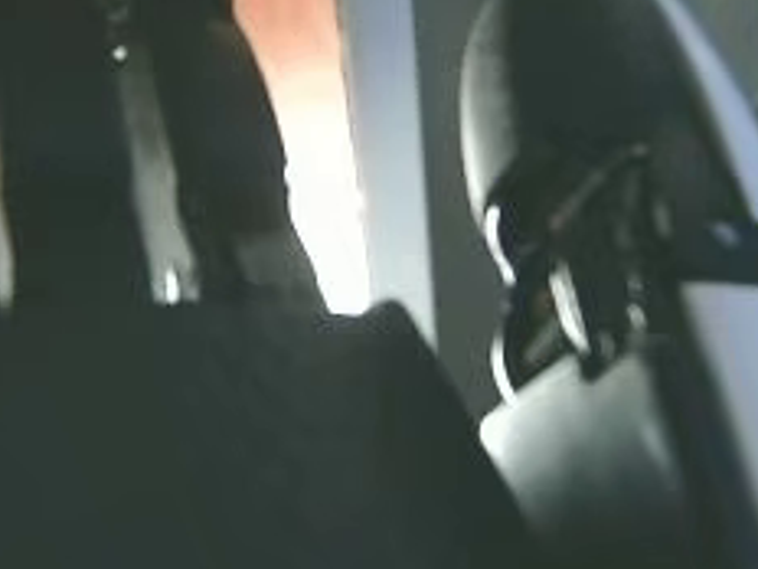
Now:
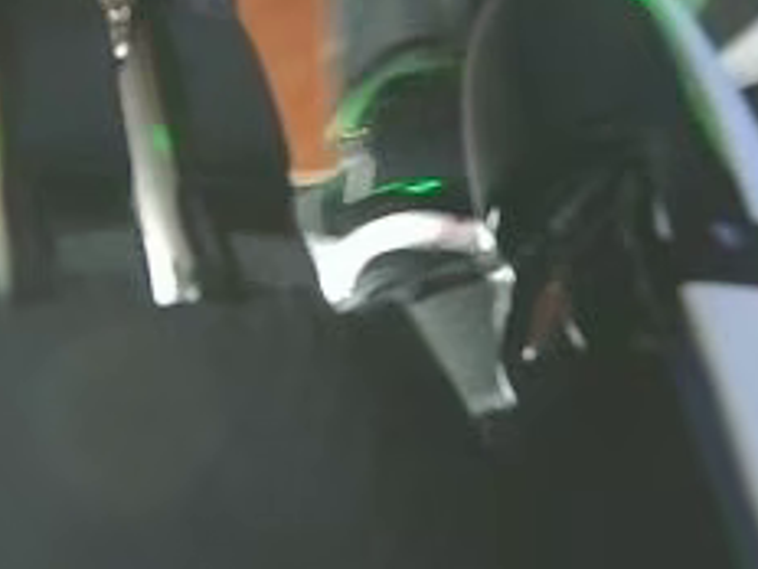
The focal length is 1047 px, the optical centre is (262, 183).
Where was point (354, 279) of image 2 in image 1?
out of view
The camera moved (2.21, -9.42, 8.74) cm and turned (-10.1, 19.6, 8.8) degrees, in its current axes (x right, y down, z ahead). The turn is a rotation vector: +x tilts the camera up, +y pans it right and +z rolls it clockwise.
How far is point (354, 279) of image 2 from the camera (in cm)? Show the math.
Match in image 1: out of view, so can't triangulate
Depth by eye ≈ 35.0 cm
